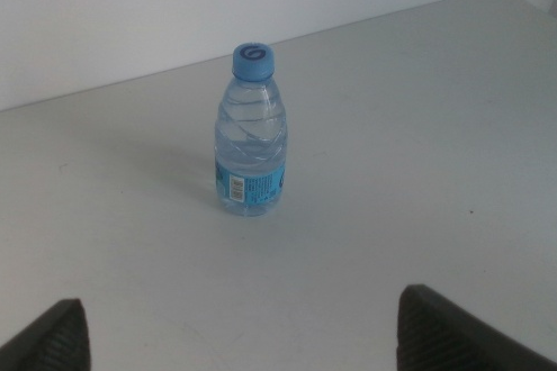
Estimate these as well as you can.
need width of the bottle
Answer in cm. Just the number.
6.2

Estimate how far from the lens the bottle is. Answer in cm. Just the number.
41.3

